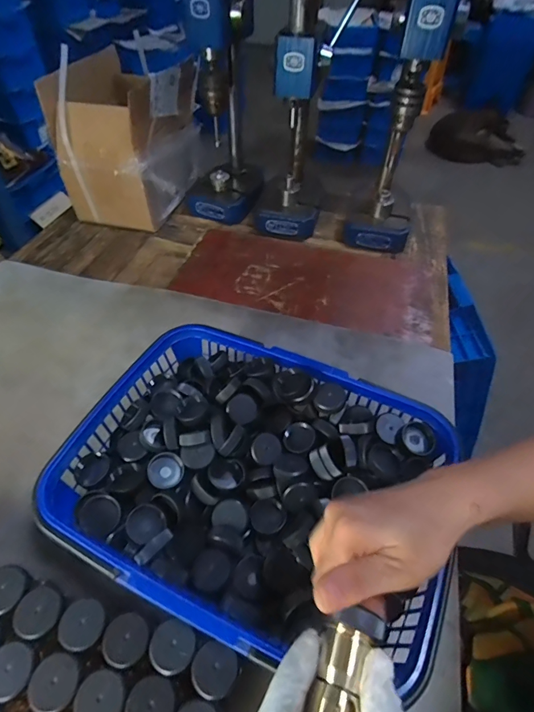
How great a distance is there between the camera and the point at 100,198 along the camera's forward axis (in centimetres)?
74.6

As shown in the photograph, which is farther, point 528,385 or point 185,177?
point 528,385

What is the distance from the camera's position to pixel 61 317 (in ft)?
1.936

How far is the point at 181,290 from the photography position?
0.661 m

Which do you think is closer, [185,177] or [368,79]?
[185,177]

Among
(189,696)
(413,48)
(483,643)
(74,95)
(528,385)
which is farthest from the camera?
(528,385)

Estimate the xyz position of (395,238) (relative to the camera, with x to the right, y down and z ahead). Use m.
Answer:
(0.242, -0.220, 0.729)

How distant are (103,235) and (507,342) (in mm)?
1693

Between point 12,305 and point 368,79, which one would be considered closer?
point 12,305

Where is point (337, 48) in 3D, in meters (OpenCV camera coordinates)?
(0.324, -1.403, 1.776)

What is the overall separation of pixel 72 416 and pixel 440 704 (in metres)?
0.479

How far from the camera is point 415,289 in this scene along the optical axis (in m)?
0.669

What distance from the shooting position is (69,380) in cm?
52.3

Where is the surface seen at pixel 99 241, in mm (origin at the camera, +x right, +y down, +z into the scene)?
(-333, -227, 772)

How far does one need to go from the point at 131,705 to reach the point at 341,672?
6.56 inches

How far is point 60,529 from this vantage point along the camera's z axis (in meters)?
0.324

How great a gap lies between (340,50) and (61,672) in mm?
2271

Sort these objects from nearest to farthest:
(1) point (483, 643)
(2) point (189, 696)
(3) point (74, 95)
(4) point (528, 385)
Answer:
(2) point (189, 696) → (1) point (483, 643) → (3) point (74, 95) → (4) point (528, 385)

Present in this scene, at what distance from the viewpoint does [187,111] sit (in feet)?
2.620

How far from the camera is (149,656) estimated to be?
0.286 metres

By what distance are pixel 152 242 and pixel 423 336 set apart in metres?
0.530

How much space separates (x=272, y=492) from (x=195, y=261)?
18.03 inches

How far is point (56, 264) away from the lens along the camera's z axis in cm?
72.3
